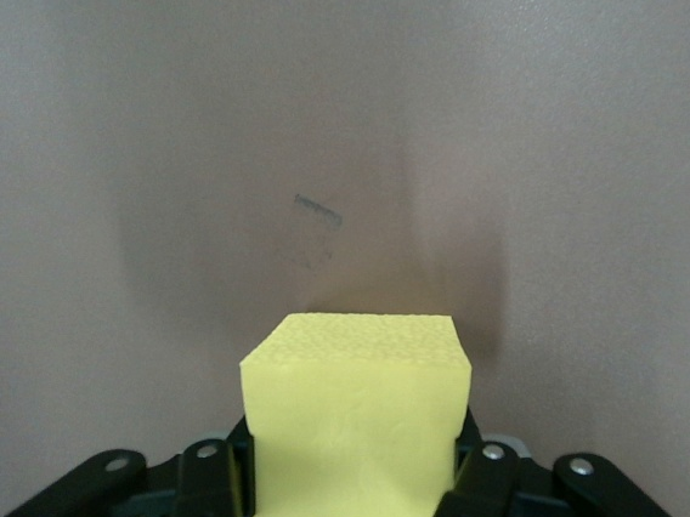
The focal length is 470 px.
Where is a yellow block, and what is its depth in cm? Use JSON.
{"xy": [355, 397], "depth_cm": 11.9}
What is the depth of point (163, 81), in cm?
17.7
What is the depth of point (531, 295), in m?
0.17
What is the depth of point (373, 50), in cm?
16.8
